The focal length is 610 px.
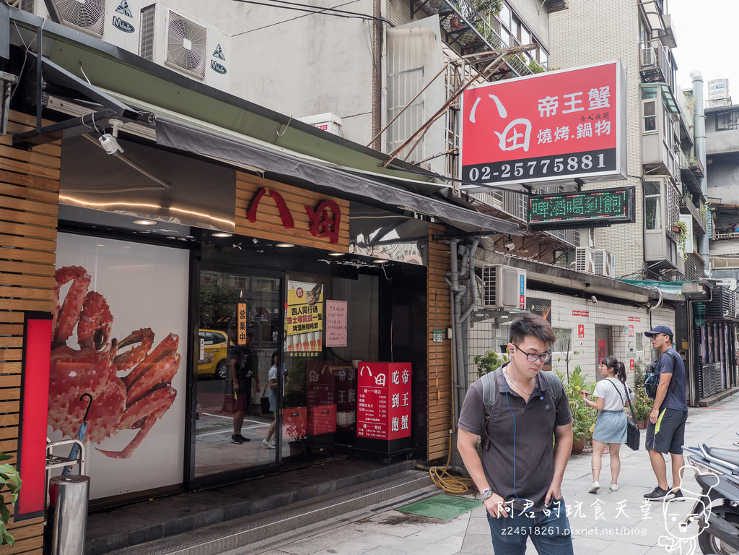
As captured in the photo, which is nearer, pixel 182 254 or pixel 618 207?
pixel 182 254

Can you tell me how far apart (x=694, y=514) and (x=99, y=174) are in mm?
6243

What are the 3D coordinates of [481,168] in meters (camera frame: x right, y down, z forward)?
(1.62, -1.58, 8.77)

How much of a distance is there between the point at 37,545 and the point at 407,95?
8786mm

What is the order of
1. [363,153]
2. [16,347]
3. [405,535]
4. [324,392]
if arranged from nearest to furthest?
[16,347] < [405,535] < [363,153] < [324,392]

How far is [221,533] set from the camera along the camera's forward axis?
20.3ft

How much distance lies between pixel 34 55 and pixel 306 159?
314cm

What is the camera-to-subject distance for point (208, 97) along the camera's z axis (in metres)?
6.40

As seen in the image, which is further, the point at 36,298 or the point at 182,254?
the point at 182,254

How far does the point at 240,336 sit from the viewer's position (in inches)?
316

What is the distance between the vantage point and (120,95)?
5.68 metres

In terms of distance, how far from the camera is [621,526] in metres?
6.84

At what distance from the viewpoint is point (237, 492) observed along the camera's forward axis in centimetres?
738

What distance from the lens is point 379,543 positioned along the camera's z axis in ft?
21.0

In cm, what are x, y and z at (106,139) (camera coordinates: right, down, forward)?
(-177, -93, 410)

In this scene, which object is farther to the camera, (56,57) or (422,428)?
(422,428)

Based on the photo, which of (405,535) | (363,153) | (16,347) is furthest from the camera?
(363,153)

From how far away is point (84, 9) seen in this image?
5.84 m

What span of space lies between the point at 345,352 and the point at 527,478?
698 centimetres

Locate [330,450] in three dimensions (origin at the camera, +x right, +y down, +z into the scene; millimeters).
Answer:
(-632, 2778, 9773)

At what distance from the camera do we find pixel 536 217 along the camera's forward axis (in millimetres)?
9359

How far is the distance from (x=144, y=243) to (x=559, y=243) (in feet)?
45.6

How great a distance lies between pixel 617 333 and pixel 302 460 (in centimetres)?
1150
